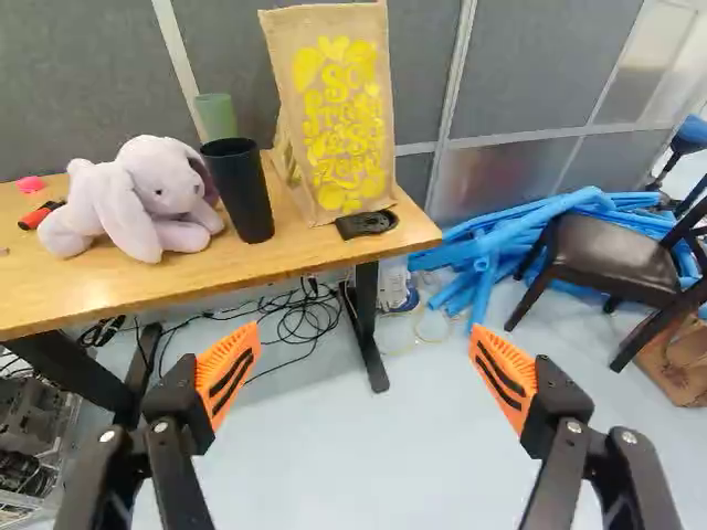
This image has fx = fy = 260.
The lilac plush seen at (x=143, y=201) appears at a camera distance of 42 cm.
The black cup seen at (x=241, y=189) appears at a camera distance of 44 cm.
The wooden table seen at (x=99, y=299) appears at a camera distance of 41 cm.
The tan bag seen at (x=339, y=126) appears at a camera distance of 47 cm.
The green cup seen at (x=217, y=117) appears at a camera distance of 67 cm.
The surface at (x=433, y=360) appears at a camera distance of 113 cm.
